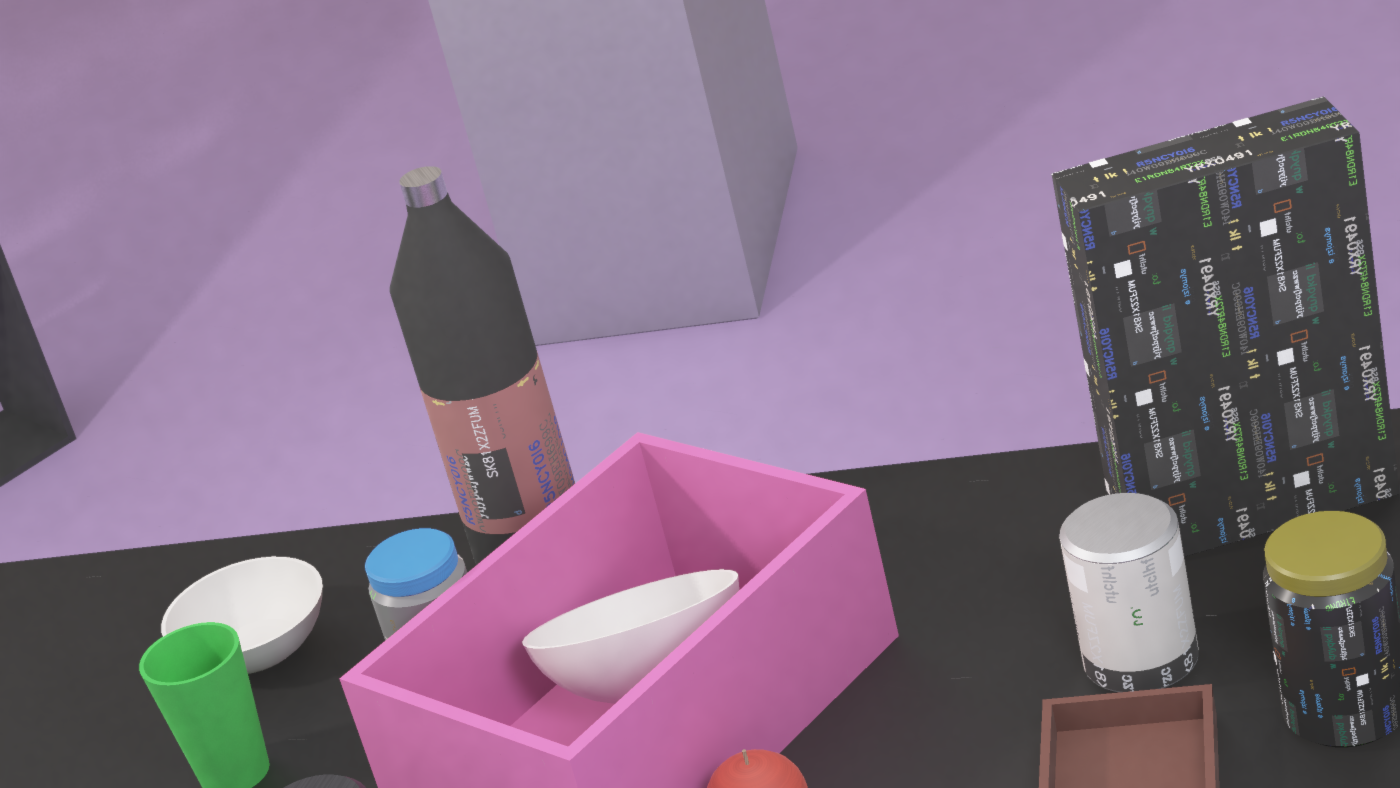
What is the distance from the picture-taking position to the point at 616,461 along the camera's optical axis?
192.8 centimetres

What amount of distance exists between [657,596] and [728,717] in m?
0.180

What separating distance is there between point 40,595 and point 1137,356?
895mm

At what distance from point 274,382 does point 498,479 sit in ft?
5.752

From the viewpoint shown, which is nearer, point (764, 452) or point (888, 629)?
point (888, 629)

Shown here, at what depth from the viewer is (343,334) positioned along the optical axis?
148.94 inches

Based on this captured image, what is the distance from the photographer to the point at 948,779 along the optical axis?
5.738 feet

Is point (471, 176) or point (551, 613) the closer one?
point (551, 613)

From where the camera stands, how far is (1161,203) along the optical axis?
69.37 inches

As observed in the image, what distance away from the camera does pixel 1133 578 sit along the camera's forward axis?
172.9 centimetres

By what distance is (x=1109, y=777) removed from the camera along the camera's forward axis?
5.617 feet

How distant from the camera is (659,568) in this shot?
6.511ft

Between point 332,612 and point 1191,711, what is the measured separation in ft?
2.180

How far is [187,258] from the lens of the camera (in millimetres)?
4098

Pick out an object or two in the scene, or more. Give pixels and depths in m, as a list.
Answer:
- box (1233,322): 1.813 m
- bottle (476,367): 1.962 m

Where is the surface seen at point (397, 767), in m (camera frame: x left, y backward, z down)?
(0.193, -1.789, 0.238)

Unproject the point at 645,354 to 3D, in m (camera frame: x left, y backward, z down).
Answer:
(0.069, -3.553, -0.050)
